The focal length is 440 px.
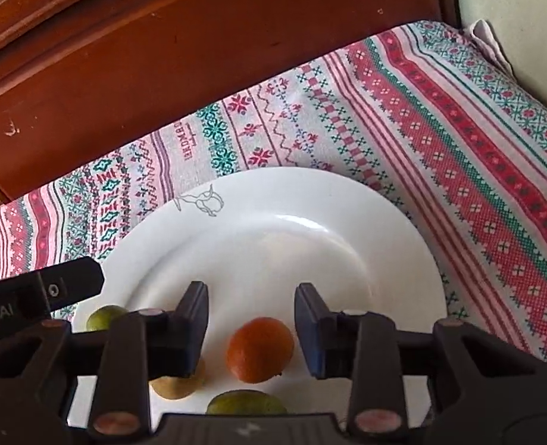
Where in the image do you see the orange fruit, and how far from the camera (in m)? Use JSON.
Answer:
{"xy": [259, 349], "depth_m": 0.185}

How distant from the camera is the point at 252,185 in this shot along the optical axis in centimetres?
26.7

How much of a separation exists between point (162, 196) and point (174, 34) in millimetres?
118

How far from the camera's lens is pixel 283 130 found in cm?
30.4

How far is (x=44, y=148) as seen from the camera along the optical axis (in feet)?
1.117

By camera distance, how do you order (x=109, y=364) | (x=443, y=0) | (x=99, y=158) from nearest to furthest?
(x=109, y=364), (x=443, y=0), (x=99, y=158)

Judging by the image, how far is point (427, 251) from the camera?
0.200m

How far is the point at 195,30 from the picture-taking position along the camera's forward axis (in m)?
0.295

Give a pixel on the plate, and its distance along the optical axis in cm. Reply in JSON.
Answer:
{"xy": [283, 240], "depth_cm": 24.6}

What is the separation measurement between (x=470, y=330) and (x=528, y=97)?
226 mm

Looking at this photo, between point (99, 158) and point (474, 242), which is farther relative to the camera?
point (99, 158)

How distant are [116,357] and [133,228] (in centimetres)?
22.7

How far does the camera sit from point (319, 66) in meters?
0.319

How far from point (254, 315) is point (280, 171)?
8.9cm

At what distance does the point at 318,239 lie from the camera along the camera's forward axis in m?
0.238

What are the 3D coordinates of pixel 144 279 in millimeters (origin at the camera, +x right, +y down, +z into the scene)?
(-77, 35, 257)

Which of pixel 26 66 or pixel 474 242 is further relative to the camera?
pixel 26 66

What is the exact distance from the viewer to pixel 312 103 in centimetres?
30.8

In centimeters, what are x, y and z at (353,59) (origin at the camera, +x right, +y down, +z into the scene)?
(6.2, -12.2, 31.6)

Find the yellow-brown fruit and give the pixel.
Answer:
(177, 383)
